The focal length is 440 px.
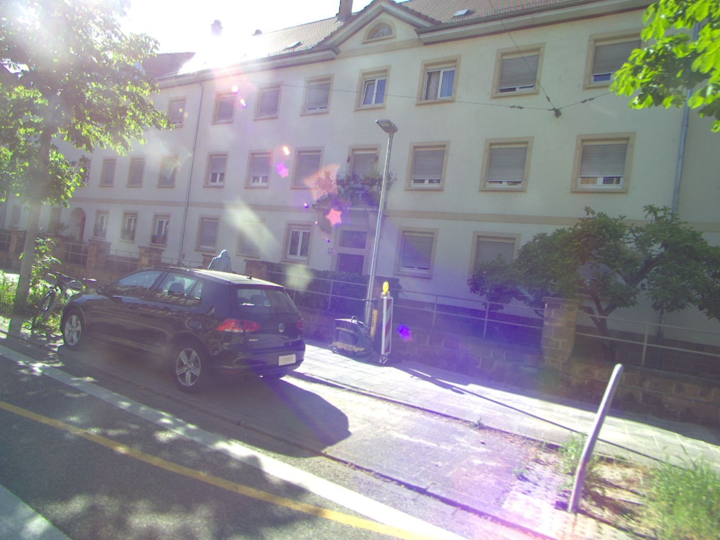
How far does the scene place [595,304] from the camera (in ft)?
42.3

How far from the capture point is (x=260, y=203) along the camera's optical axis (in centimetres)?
1961

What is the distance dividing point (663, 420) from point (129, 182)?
85.1ft

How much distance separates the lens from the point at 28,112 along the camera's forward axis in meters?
9.45

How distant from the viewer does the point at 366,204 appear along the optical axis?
52.5 feet

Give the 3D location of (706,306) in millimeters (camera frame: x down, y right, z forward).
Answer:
(798, 7911, 10311)

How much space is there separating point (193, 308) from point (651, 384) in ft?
22.9

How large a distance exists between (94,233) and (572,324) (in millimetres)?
26736

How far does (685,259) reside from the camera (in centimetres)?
869

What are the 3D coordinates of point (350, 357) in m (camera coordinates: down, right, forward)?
(1.67, -0.20, 8.73)

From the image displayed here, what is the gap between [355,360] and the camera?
27.8 feet

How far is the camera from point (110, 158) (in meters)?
25.7

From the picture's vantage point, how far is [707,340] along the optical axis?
11.6 metres

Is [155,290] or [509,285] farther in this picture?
[509,285]

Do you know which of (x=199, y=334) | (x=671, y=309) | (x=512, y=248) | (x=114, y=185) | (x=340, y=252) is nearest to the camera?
(x=199, y=334)

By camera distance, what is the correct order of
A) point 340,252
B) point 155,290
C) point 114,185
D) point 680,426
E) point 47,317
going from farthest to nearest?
point 114,185, point 340,252, point 47,317, point 680,426, point 155,290

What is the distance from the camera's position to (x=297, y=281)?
11023 mm

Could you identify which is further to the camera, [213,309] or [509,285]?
[509,285]

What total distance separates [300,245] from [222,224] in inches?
181

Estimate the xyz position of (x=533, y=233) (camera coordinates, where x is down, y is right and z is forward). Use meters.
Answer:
(-1.08, 5.35, 13.91)

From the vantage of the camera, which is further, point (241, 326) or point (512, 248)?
point (512, 248)

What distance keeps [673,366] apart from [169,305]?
12.5 metres

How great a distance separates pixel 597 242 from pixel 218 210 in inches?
648
